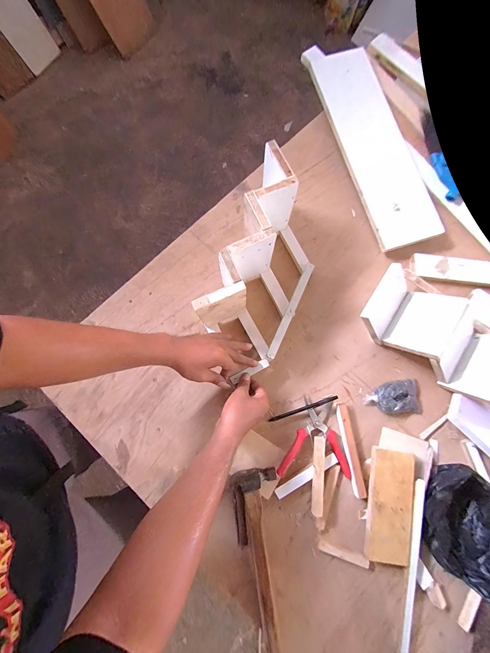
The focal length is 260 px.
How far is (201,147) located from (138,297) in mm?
1234

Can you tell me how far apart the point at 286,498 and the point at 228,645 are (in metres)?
1.181

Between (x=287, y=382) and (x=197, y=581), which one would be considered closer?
(x=287, y=382)

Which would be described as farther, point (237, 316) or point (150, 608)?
point (237, 316)

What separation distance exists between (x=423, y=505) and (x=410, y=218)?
60.3cm

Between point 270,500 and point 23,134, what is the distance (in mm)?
1963

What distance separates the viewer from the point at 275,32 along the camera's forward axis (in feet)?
4.984

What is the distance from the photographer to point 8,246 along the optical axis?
1.299m

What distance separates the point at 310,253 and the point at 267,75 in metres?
1.544

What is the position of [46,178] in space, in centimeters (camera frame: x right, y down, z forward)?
(-104.2, -77.9, 139.2)

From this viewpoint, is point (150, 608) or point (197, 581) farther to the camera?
point (197, 581)

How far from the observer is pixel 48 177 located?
1.388 meters

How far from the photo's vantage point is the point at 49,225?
1.338m

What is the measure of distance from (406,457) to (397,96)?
858 mm

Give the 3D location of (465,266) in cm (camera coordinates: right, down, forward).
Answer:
(51.7, -14.1, 62.2)

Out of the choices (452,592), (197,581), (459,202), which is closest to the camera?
(452,592)

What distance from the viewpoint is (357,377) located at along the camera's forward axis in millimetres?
588

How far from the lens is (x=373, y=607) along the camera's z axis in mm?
500

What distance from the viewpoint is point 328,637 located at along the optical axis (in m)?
0.502

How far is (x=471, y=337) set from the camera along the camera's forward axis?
0.578 metres

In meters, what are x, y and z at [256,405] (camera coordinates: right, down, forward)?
(0.021, 0.141, 0.476)

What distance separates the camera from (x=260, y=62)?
1525mm

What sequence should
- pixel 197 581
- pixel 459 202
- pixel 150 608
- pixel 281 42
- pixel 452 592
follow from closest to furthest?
pixel 150 608
pixel 452 592
pixel 459 202
pixel 197 581
pixel 281 42
